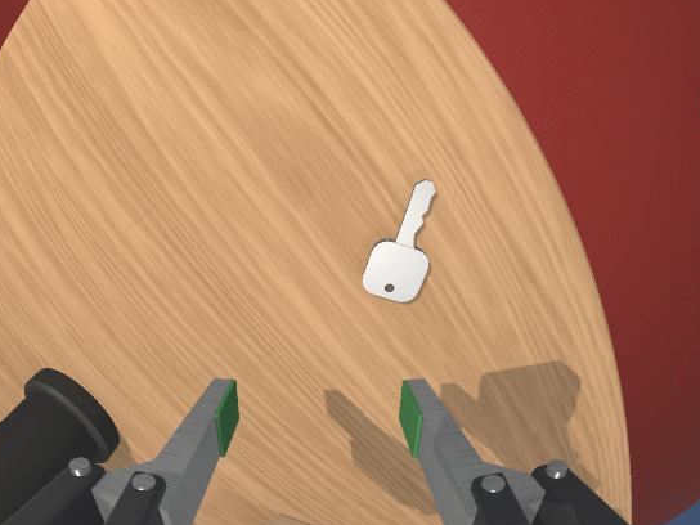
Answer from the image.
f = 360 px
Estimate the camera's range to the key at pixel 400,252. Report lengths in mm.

142 millimeters

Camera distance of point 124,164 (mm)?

137 millimeters

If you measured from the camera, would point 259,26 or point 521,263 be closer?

point 259,26

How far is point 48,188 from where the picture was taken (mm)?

144 millimeters

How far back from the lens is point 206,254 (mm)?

152 millimeters

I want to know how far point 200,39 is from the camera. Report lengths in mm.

116 millimeters

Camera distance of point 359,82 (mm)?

121 millimeters

